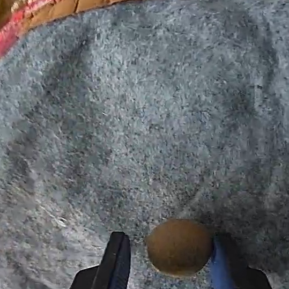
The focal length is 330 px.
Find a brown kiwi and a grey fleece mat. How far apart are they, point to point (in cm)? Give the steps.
Brown kiwi: pixel (179, 247), depth ≈ 10.7 cm
Grey fleece mat: pixel (266, 109), depth ≈ 10.7 cm
Gap across the image ≈ 5.5 cm
Depth gap = 10.7 − 10.7 = 0.0 cm
Total distance = √(gap across the image² + depth gap²) = √(5.5² + 0.0²) = 5.5 cm
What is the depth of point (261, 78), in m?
0.107
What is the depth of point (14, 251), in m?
0.154
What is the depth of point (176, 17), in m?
0.123
